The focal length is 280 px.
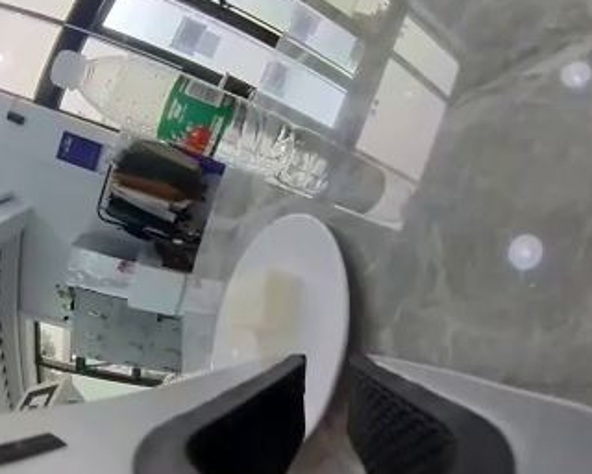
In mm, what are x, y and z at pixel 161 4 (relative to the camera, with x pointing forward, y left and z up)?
(2591, 1681, 2744)

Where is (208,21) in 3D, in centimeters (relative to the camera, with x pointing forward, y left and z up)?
(283.5, 113.4, 261.6)

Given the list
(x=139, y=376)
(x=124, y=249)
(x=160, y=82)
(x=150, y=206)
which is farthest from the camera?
(x=139, y=376)

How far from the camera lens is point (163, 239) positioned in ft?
9.18

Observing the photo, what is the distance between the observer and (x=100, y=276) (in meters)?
2.60

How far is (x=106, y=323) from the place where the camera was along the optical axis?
107.28 inches

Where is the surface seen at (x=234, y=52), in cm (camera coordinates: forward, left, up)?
(306.7, 81.4, 228.2)

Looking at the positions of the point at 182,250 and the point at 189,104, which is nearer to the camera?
the point at 189,104

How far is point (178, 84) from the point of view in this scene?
8.53 inches

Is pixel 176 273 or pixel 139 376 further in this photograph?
pixel 139 376

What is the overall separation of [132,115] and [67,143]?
3.34m

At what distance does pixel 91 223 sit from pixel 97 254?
50.6 centimetres

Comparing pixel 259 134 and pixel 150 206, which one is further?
pixel 150 206

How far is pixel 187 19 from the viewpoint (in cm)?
275.7

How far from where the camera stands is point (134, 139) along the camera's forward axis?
2.54 m

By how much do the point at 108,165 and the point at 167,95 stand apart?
3.19 m

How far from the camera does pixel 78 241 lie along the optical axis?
2634 millimetres

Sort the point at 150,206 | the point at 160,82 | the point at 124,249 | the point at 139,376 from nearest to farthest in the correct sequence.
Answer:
the point at 160,82, the point at 150,206, the point at 124,249, the point at 139,376

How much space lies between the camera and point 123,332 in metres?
2.81

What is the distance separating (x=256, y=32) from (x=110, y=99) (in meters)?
3.76

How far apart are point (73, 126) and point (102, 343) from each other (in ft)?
7.73

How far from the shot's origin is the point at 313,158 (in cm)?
26.1

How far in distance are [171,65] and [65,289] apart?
2.77m
